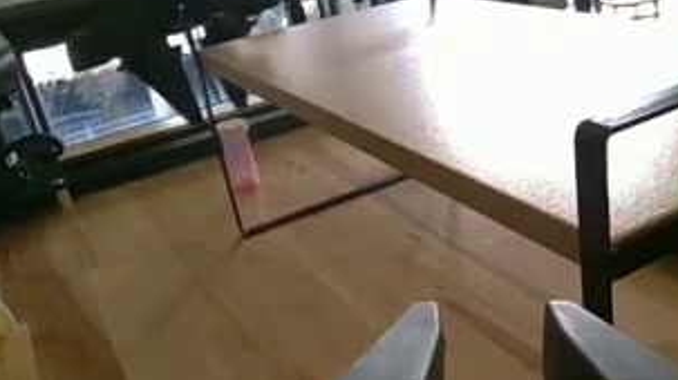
**Question:** Please verify whether the lens is less than 30 centimeters from point (x=629, y=148). True or false?
**Answer:** True.

**Question:** depth from camera for point (x=63, y=211)
Use centimetres. No need to be exact.
**Answer:** 71

**Question:** Which one's nearer, point (x=106, y=32) or point (x=509, y=159)?
**Answer:** point (x=509, y=159)

**Question:** From the camera, how far is point (x=233, y=206)? Use centimetres. No need to be exact.
**Answer:** 63

**Question:** how far point (x=106, y=32) from point (x=415, y=349)
Use centimetres. No need to be exact.
**Answer:** 56

**Question:** Which is more close to camera, point (x=245, y=338) or point (x=415, y=349)?
**Answer:** point (x=415, y=349)

**Question:** Any idea how far point (x=509, y=159) is from point (x=63, y=211)? Use centimetres. No need to be exact.
**Answer:** 56

